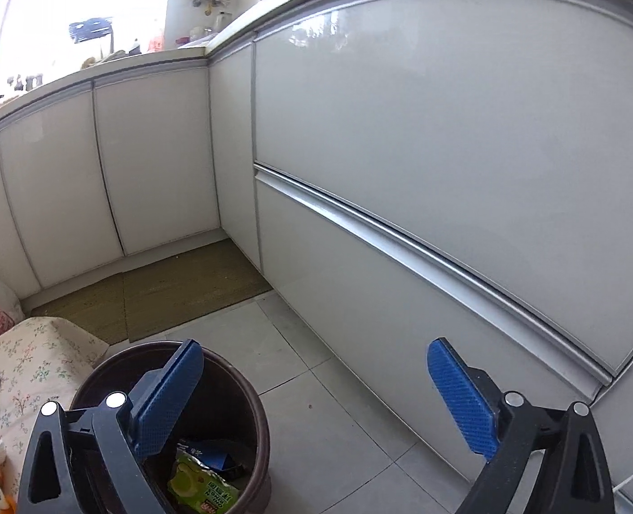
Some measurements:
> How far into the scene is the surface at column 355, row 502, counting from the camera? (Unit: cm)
35.0
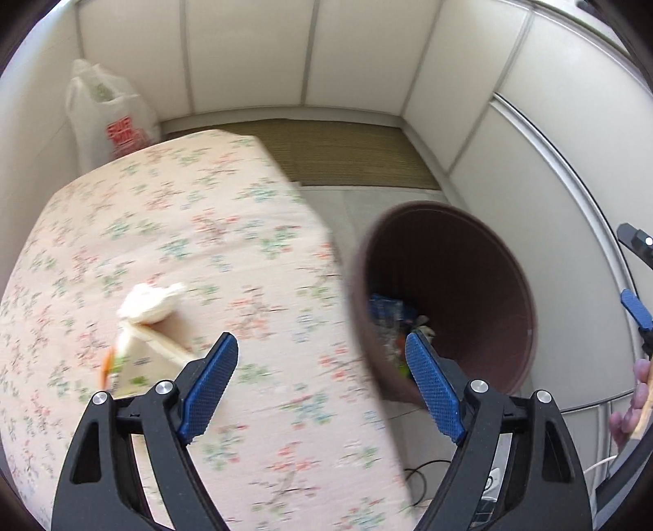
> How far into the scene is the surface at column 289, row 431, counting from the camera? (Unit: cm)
18.2
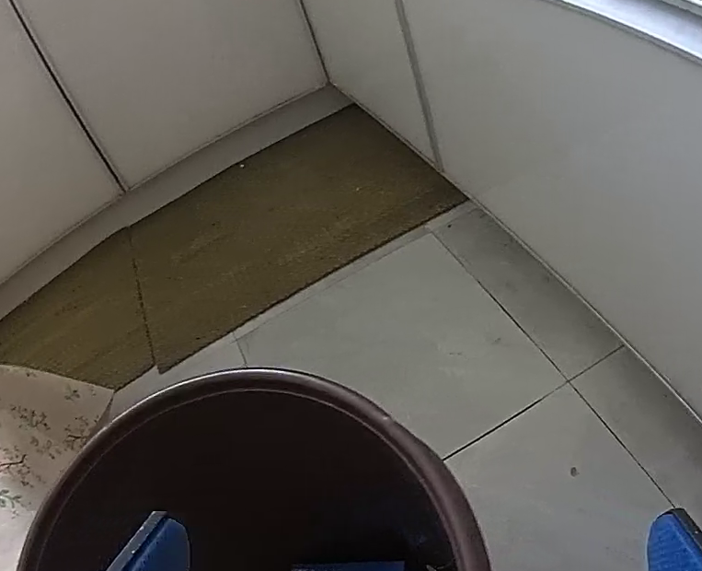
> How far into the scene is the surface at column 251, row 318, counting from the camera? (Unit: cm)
74.9
